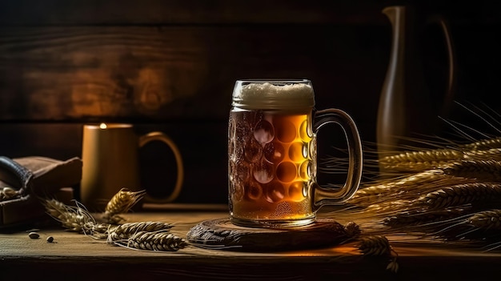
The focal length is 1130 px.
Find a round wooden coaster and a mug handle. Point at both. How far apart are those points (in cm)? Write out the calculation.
Round wooden coaster: pixel (266, 235), depth ≈ 129.8 cm
Mug handle: pixel (352, 154), depth ≈ 136.0 cm
Offset across the image ≈ 13.9 cm
Depth offset = 136.0 - 129.8 = 6.2 cm
Distance = √(offset across the image² + depth offset²) = √(13.9² + 6.2²) = 15.2 cm
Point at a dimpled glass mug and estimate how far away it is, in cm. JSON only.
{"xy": [282, 154], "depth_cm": 133.8}
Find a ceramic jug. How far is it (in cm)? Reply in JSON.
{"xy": [411, 82], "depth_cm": 155.7}
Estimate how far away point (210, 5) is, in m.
1.669
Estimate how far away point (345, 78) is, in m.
1.681
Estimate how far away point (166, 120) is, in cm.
169.3
